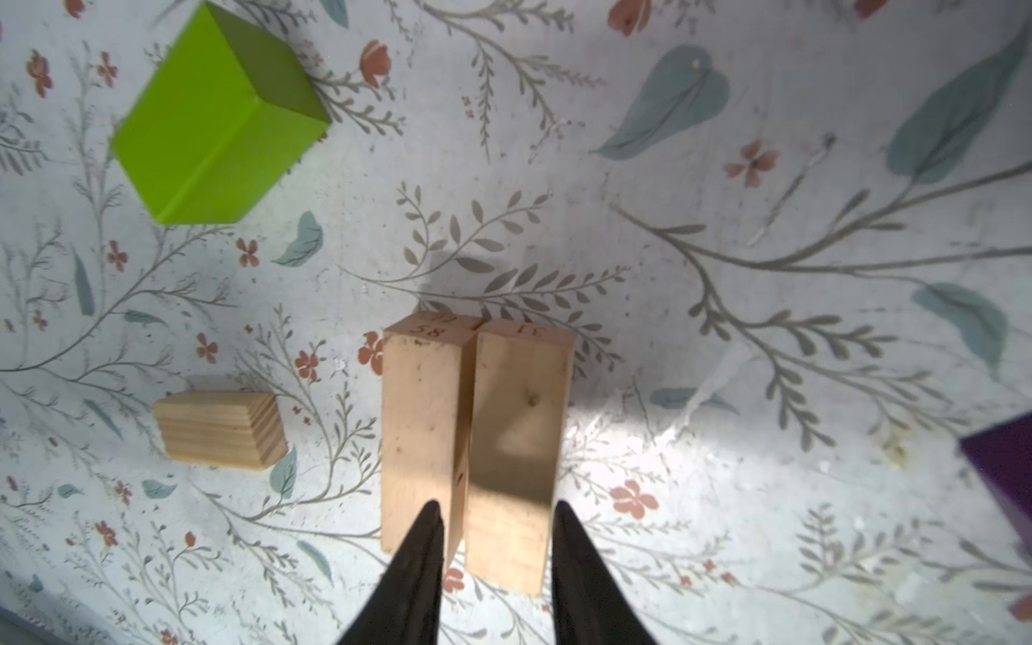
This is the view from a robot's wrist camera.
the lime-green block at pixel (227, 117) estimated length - 7 centimetres
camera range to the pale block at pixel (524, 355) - 9 centimetres
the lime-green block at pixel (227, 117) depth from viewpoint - 10 centimetres
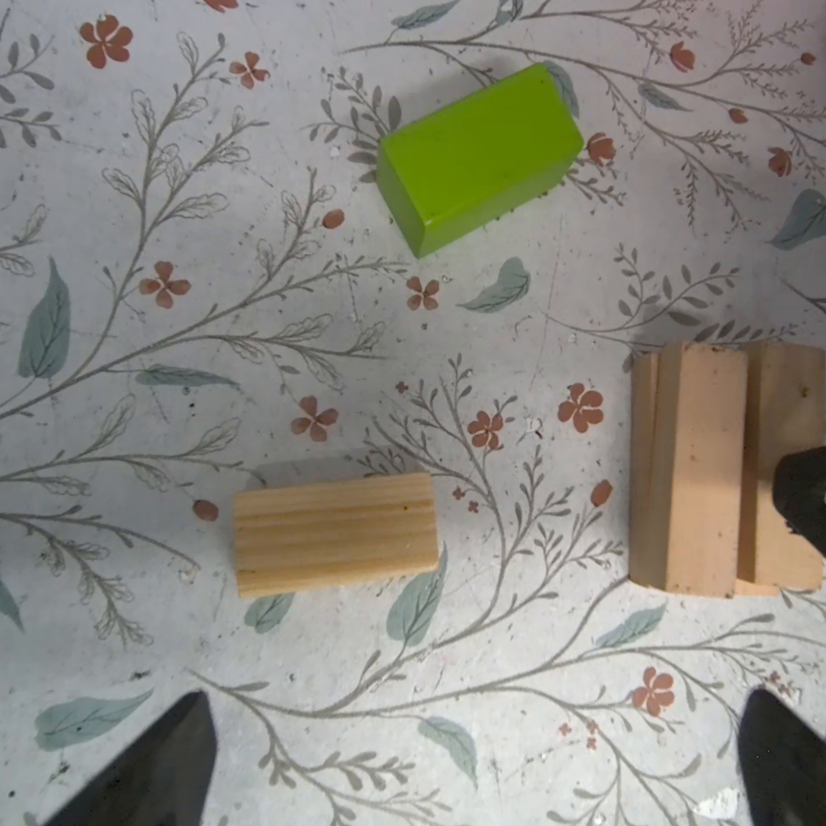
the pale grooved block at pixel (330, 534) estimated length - 6 centimetres
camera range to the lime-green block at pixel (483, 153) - 18 centimetres
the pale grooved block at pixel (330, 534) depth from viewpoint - 18 centimetres
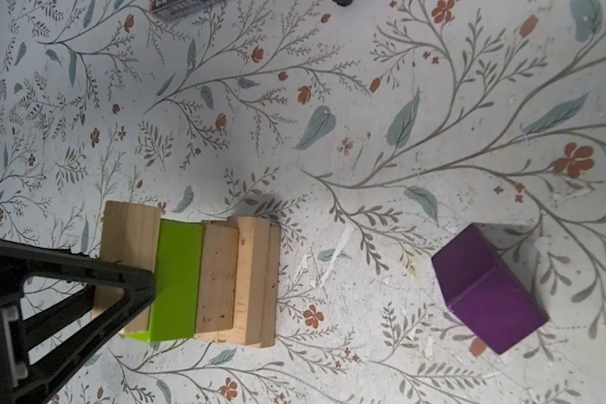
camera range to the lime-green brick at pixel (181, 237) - 23 centimetres
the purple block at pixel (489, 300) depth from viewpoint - 19 centimetres
